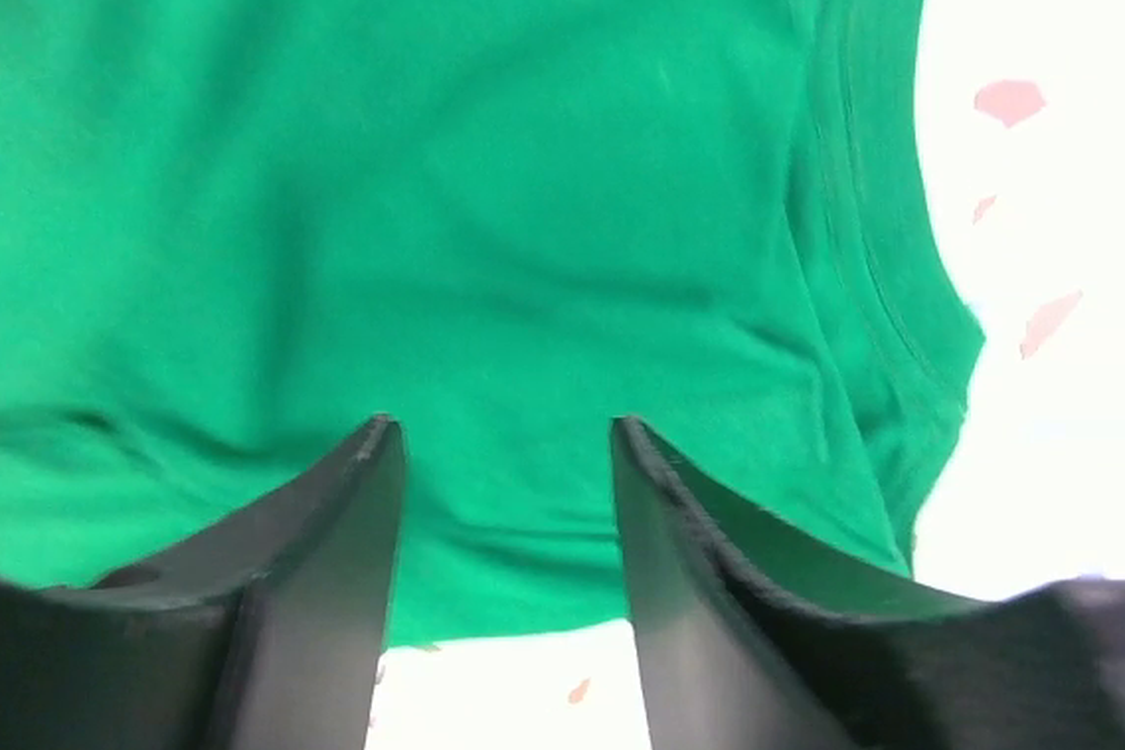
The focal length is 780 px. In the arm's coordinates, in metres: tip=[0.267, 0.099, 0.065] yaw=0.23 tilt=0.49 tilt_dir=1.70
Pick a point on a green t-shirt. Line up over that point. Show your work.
Green t-shirt: at (507, 151)
Spot straight below the gripper: (494, 328)
Error right in the picture ~ 0.003 m
Error up in the picture ~ 0.044 m
Picture right, in the arm's axes = (cos(yaw), sin(yaw)) = (cos(0.23), sin(0.23)) = (0.974, 0.228)
Picture up, in the arm's axes = (-sin(yaw), cos(yaw)) = (-0.228, 0.974)
Move = error right * picture right + error up * picture up = 0.003 * (0.974, 0.228) + 0.044 * (-0.228, 0.974) = (-0.007, 0.044) m
Target = tip + move = (0.267, 0.099) + (-0.007, 0.044) = (0.260, 0.143) m
Length of the move = sqrt((-0.007)**2 + 0.044**2) = 0.045 m
Lined up before the move (within 0.02 m)? 0.045 >= 0.02, so no
